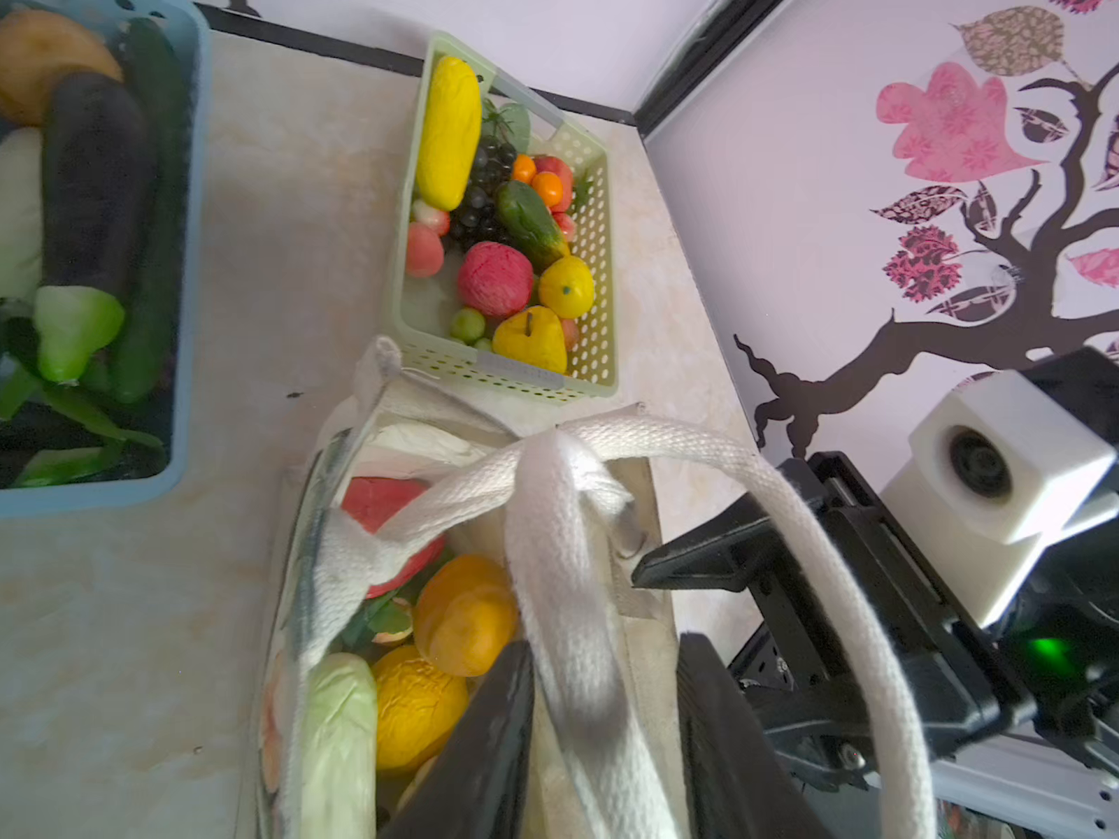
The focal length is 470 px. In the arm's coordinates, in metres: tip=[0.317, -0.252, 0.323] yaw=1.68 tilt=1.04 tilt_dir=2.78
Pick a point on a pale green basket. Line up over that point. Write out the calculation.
Pale green basket: pixel (424, 301)
Spot straight below the gripper: (598, 669)
Gap right in the picture ≈ 0.031 m (measured in the arm's xy plane; from this camera angle, the point appears left of the landing spot)
Gap up in the picture ≈ 0.257 m
Picture right, in the arm's axes = (cos(yaw), sin(yaw)) = (cos(1.68), sin(1.68)) = (-0.109, 0.994)
Picture up, in the arm's axes = (-sin(yaw), cos(yaw)) = (-0.994, -0.109)
Move = gap right × picture right + gap up × picture up = 0.031 × (-0.109, 0.994) + 0.257 × (-0.994, -0.109) = (-0.259, 0.003) m
Target = tip + move = (0.317, -0.252) + (-0.259, 0.003) = (0.058, -0.249) m
Distance to move = √((-0.259)² + 0.003²) = 0.259 m
Lined up before moving (within 0.02 m)? 0.259 ≥ 0.02, so no
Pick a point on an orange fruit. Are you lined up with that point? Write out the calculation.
Orange fruit: pixel (466, 613)
Spot straight below the gripper: (598, 669)
Gap right in the picture ≈ 0.060 m (measured in the arm's xy plane; from this camera angle, the point appears left of the landing spot)
Gap up in the picture ≈ 0.011 m
Picture right, in the arm's axes = (cos(yaw), sin(yaw)) = (cos(1.68), sin(1.68)) = (-0.109, 0.994)
Picture up, in the arm's axes = (-sin(yaw), cos(yaw)) = (-0.994, -0.109)
Move = gap right × picture right + gap up × picture up = 0.060 × (-0.109, 0.994) + 0.011 × (-0.994, -0.109) = (-0.017, 0.058) m
Target = tip + move = (0.317, -0.252) + (-0.017, 0.058) = (0.300, -0.194) m
Distance to move = √((-0.017)² + 0.058²) = 0.060 m
Lined up (within 0.02 m)? 0.060 ≥ 0.02, so no
